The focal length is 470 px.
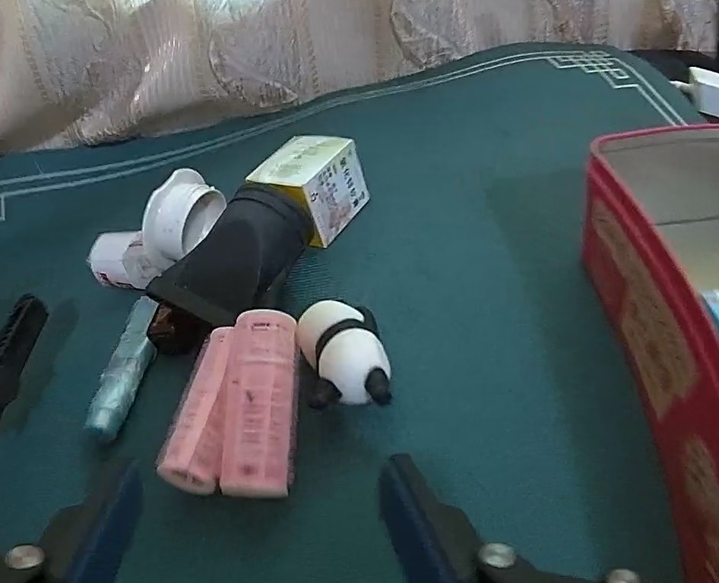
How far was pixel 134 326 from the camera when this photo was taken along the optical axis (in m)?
0.24

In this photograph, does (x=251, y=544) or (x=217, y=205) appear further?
(x=217, y=205)

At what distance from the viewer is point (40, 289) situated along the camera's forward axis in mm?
325

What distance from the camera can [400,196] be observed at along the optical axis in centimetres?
28.6

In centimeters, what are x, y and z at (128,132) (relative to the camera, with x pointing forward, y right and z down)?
(42.1, -22.9, -17.3)

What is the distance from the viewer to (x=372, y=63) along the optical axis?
0.41m

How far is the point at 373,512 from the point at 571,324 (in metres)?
0.12

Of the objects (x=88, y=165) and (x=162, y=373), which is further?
(x=88, y=165)

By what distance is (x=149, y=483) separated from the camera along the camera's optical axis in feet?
0.58

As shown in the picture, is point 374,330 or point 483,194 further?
point 483,194

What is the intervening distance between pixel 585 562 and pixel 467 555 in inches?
3.25

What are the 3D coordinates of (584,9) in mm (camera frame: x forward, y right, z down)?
(386, 255, -299)

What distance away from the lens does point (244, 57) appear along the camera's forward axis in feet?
1.20

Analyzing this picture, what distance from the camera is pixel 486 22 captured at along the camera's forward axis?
15.76 inches

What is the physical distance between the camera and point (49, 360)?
256 mm

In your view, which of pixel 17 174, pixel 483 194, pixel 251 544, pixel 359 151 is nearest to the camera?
pixel 251 544

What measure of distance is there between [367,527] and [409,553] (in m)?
0.07

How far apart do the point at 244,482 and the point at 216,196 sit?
18.4 cm

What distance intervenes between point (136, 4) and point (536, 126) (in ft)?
1.17

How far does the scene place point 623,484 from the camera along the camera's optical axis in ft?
0.45

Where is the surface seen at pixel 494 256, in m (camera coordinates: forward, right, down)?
(0.231, 0.069, -0.018)

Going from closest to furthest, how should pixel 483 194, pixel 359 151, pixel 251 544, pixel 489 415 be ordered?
pixel 251 544
pixel 489 415
pixel 483 194
pixel 359 151

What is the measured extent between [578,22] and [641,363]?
41.5 centimetres
